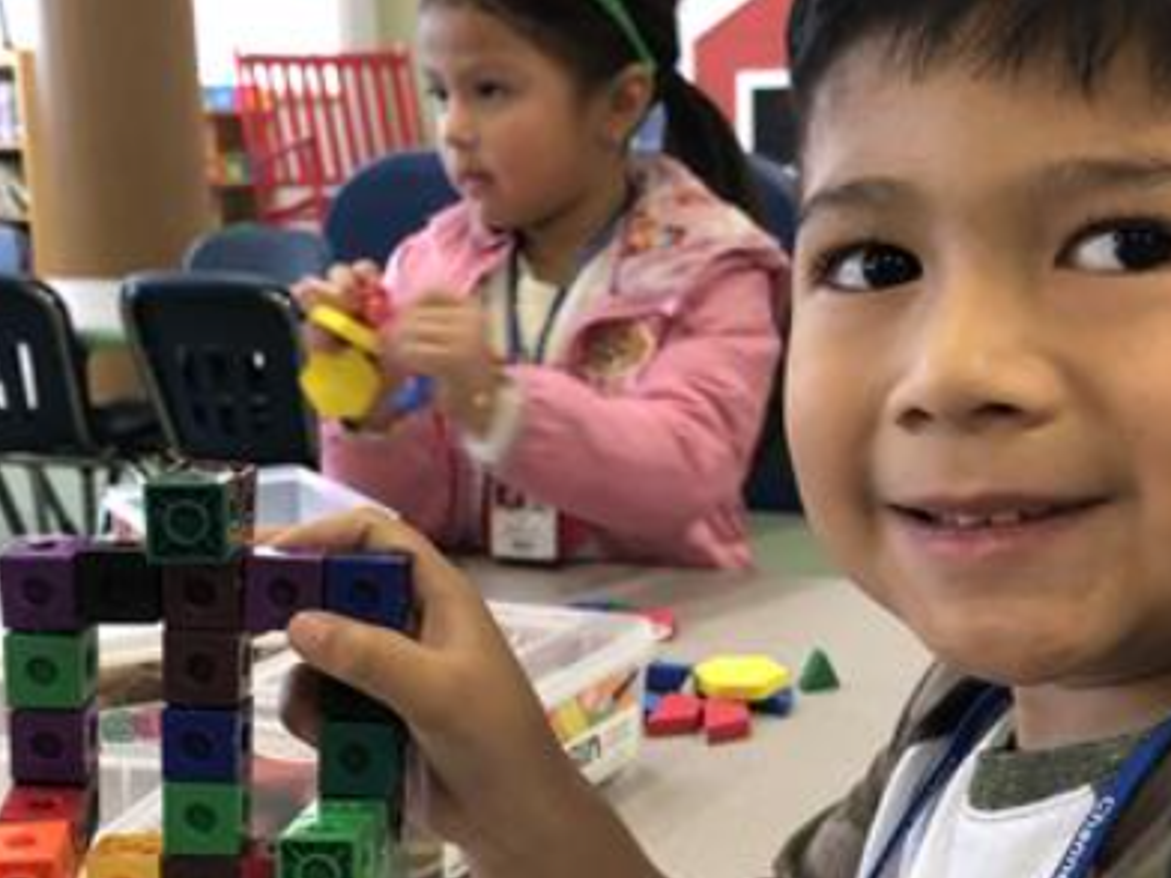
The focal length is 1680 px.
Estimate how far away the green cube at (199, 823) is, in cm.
50.5
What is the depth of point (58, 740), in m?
0.515
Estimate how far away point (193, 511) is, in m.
0.504
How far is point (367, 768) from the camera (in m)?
0.522
